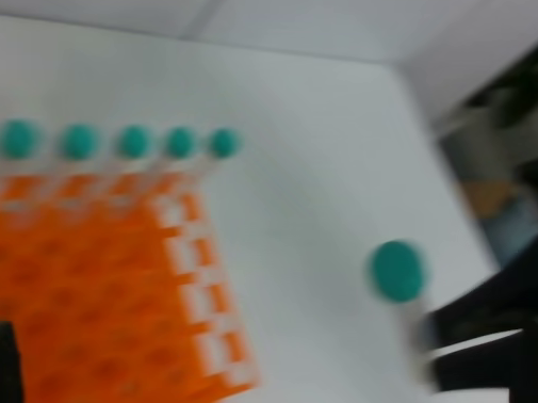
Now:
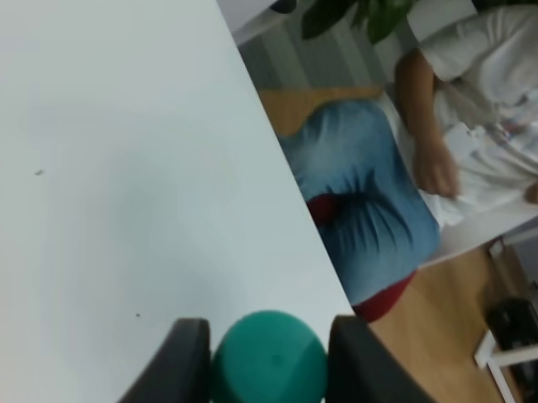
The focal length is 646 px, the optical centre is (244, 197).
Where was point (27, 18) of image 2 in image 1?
[265, 134]
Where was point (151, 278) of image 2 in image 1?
[359, 320]
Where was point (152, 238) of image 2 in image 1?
[358, 290]
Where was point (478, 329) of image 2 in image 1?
out of view
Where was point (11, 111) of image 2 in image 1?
[257, 196]
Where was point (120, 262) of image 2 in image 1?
[335, 305]
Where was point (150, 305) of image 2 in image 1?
[359, 339]
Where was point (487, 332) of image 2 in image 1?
out of view
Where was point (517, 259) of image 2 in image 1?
out of view
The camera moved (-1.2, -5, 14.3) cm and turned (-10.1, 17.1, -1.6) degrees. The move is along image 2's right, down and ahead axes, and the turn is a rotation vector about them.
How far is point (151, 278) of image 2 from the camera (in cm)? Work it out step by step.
Same point in image 1: (359, 320)
Lens distortion: small
Without the rotation = (359, 320) rotated by (10.1, -17.1, 1.6) degrees = (162, 204)
Parallax in y = 204 - 278 = -74 px
Pixels from centre = 204 - 197 = 7 px
Depth = (focal length × move down - pixels from centre × move ahead) / parallax = (646 × (-5) - 7 × 14.3) / (-74) = (-3230 - 100.1) / (-74) = -3330.1 / (-74) = 45.0 cm
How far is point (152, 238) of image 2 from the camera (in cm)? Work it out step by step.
Same point in image 1: (358, 290)
Lens distortion: small
Without the rotation = (358, 290) rotated by (10.1, -17.1, 1.6) degrees = (162, 175)
Parallax in y = 175 - 238 = -63 px
Pixels from centre = 175 - 197 = -22 px
Depth = (focal length × move down - pixels from centre × move ahead) / parallax = (646 × (-5) - (-22) × 14.3) / (-63) = (-3230 - (-314.6)) / (-63) = -2915.4 / (-63) = 46.3 cm
